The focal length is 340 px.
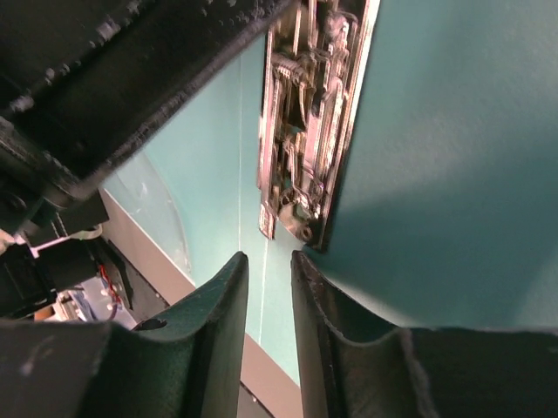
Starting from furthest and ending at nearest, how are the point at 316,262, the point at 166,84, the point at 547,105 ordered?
1. the point at 316,262
2. the point at 166,84
3. the point at 547,105

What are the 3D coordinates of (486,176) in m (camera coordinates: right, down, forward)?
(0.051, -0.009, 0.082)

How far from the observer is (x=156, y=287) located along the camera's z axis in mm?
340

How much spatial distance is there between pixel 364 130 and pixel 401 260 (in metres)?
0.04

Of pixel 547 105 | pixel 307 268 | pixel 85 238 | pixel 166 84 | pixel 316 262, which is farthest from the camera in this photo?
pixel 85 238

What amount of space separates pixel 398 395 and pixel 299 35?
10.2 centimetres

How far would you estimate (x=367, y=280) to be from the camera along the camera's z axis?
0.408ft

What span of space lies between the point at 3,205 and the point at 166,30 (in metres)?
0.06

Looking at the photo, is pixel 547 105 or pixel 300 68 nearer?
pixel 547 105

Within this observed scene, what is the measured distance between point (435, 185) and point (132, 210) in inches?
10.89

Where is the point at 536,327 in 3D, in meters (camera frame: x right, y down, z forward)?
(0.064, 0.029, 0.083)

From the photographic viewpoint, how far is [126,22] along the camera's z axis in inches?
3.36

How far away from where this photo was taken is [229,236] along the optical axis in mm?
190

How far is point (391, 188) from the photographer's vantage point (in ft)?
0.34

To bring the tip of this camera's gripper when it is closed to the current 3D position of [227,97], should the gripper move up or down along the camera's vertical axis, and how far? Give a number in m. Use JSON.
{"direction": "up", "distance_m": 0.069}

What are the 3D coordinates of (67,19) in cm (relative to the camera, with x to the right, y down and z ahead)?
(-5.1, -4.7, 8.2)

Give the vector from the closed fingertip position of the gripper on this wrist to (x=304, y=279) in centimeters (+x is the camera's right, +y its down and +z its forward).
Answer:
(1.2, 0.1, -4.1)

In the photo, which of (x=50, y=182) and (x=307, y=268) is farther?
(x=307, y=268)

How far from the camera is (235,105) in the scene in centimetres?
14.3

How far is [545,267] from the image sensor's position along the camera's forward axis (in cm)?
8.0

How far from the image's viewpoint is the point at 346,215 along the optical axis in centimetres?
12.0

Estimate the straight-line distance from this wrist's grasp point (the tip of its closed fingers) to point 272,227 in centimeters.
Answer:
1.4

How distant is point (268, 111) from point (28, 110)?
0.07 metres

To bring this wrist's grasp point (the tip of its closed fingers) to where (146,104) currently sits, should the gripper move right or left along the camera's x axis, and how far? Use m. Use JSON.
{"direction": "left", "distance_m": 0.033}

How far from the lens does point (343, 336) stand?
0.06 m

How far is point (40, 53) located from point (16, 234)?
4.4 cm
